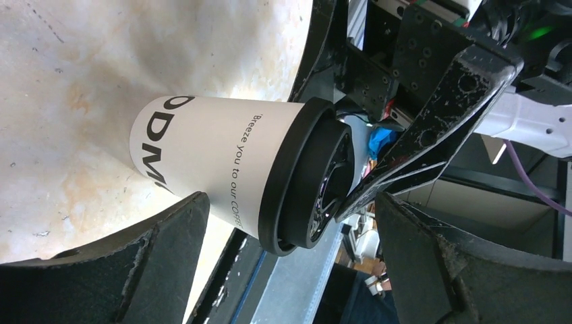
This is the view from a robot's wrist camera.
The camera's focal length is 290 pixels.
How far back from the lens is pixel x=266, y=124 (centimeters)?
~14.1 centimeters.
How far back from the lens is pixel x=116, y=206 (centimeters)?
~18.4 centimeters.
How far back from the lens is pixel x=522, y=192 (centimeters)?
~372.2 centimeters.
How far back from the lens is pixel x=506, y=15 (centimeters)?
~17.6 centimeters.
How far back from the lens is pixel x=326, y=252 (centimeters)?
~73.7 centimeters.
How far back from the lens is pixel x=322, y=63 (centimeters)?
~19.8 centimeters.
